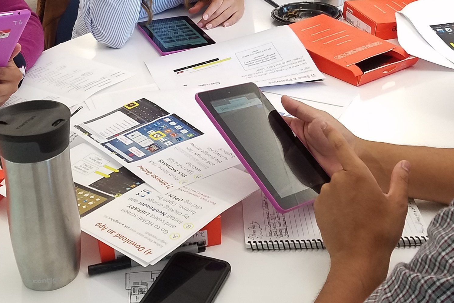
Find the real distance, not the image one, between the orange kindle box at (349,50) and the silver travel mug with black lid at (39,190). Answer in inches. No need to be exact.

26

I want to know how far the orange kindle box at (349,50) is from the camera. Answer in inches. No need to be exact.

59

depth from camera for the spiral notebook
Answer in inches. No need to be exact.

44

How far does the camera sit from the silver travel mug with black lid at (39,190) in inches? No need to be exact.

39

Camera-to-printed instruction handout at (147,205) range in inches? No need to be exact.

44

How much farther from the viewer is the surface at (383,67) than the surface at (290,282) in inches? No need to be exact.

16

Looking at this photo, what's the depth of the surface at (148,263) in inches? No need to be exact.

41

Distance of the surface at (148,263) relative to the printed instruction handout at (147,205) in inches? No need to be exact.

4

